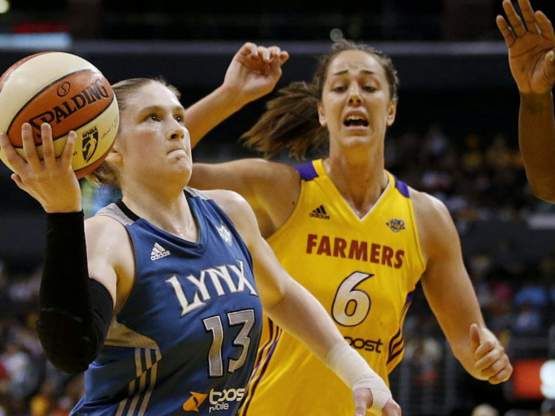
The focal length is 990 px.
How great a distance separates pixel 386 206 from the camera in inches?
187

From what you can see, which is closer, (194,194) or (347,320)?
(194,194)

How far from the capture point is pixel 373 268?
4.55 metres

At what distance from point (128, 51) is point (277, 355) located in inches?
749

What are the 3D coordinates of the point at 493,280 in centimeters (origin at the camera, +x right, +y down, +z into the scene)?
(415, 139, 1904)

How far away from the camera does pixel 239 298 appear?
3.34 m

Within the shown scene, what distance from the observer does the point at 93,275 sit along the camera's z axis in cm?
298

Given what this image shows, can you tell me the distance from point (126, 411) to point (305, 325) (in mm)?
864

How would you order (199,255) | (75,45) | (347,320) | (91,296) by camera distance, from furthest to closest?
(75,45) → (347,320) → (199,255) → (91,296)

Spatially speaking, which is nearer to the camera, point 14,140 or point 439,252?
point 14,140

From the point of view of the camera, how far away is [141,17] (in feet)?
79.9

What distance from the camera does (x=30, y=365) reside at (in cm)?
1658

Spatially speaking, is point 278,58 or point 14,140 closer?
point 14,140

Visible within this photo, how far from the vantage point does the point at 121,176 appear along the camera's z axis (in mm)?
3539

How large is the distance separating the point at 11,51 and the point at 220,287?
21.1 metres

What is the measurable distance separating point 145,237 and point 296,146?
6.56 feet

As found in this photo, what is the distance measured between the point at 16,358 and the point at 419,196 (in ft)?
43.1

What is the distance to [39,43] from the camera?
75.9 ft

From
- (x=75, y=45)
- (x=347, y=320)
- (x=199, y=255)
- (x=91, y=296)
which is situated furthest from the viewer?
(x=75, y=45)

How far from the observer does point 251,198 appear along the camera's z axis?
15.1ft

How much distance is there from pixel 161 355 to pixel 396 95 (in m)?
2.39

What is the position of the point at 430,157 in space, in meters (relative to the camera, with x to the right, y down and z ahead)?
(3.53, -1.17, 22.96)

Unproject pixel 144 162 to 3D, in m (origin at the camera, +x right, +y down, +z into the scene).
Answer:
(-0.46, -0.16, 3.45)
